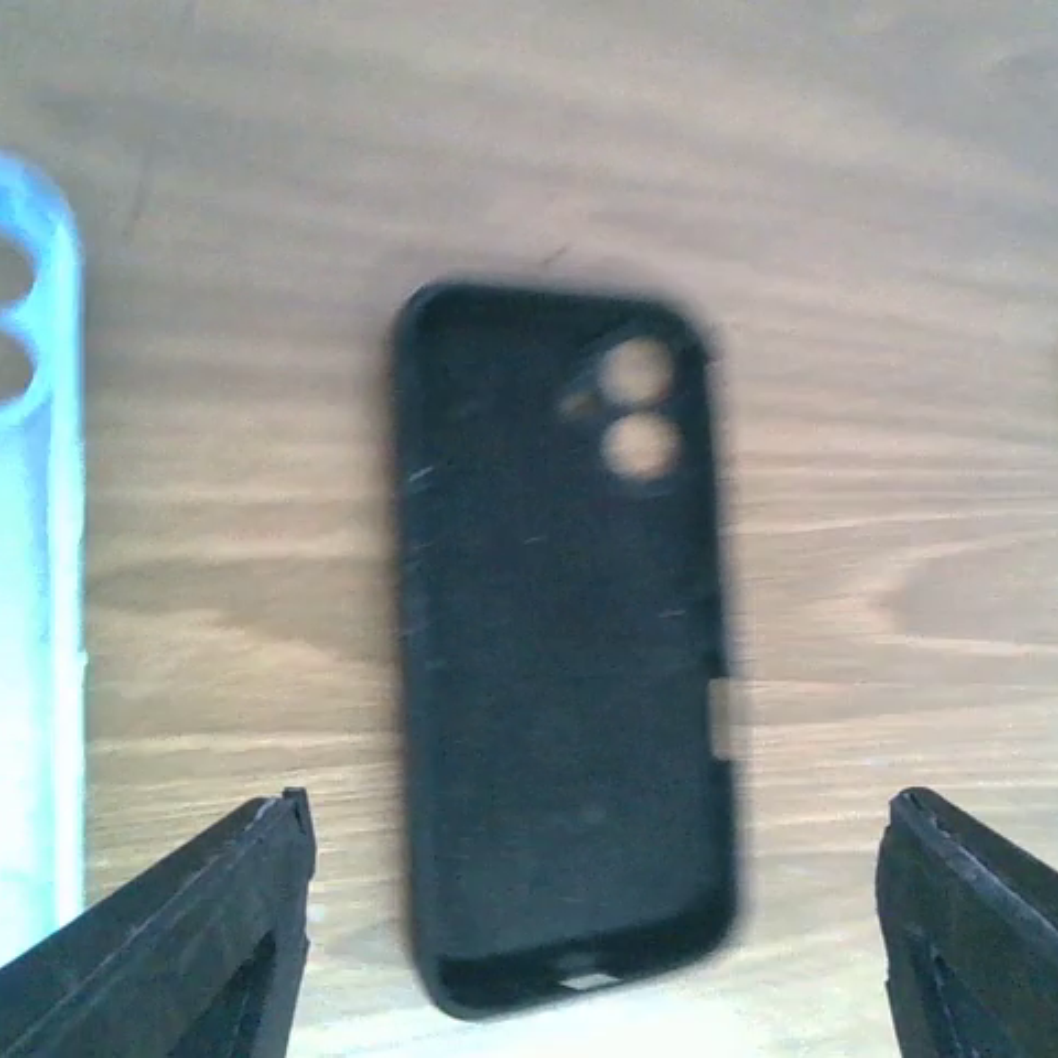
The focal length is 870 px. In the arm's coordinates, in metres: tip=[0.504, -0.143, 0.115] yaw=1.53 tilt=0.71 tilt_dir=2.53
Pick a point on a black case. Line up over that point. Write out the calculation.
Black case: pixel (571, 814)
Where the gripper would land: (393, 755)
Offset right in the image ≈ 0.041 m
Offset up in the image ≈ -0.014 m
Image right, in the arm's axes = (cos(yaw), sin(yaw)) = (cos(1.53), sin(1.53)) = (0.041, 0.999)
Image up, in the arm's axes = (-sin(yaw), cos(yaw)) = (-0.999, 0.041)
Move = offset right × image right + offset up × image up = 0.041 × (0.041, 0.999) + (-0.014) × (-0.999, 0.041) = (0.016, 0.040) m
New position = tip + move = (0.504, -0.143) + (0.016, 0.040) = (0.520, -0.103) m
Distance to move = √(0.016² + 0.040²) = 0.043 m
Already lined up (within 0.02 m)? 0.043 ≥ 0.02, so no
